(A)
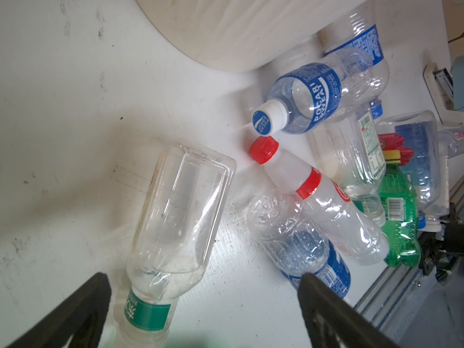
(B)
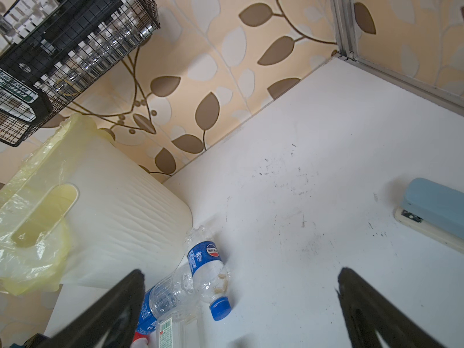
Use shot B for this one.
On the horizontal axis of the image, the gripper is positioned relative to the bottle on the right.
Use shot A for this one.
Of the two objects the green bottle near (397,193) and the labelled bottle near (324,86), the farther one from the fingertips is the green bottle.
